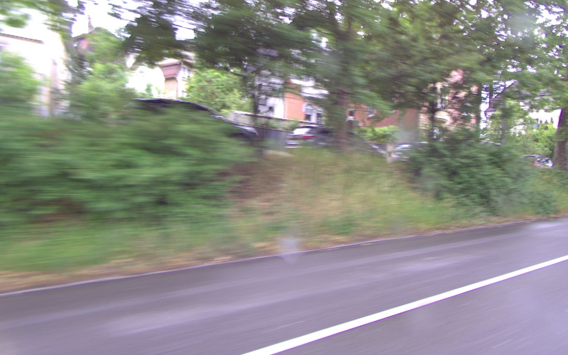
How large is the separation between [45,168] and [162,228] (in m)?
2.08

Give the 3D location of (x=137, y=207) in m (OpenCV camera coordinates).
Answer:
(-2.76, 0.55, 6.57)

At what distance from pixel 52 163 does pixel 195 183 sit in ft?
7.95

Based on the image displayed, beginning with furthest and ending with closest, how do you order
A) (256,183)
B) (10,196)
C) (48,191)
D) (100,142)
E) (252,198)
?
(256,183)
(252,198)
(100,142)
(48,191)
(10,196)

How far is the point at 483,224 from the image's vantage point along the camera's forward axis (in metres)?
10.4

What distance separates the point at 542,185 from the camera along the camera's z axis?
45.5ft

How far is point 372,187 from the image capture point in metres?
9.55

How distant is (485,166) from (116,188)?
10625mm

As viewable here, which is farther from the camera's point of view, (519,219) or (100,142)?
(519,219)

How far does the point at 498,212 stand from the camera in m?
11.6

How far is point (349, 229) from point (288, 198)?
5.52 feet

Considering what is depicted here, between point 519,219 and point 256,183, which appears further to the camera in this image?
point 519,219

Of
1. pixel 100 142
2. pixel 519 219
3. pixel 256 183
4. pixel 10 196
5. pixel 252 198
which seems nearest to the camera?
pixel 10 196

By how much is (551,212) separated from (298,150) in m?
10.5

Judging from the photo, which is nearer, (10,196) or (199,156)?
(10,196)

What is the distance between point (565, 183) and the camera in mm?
16361

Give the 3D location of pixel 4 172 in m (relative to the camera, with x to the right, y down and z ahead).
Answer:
(-4.13, -0.08, 5.19)

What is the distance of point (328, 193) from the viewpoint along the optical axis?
8.83m

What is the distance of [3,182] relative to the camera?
16.7 feet

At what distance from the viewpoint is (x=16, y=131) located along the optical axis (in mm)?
5759

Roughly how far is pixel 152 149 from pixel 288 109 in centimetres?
2120

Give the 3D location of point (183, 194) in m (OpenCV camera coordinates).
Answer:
(-2.12, 0.33, 7.26)

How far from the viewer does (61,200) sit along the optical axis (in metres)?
6.48
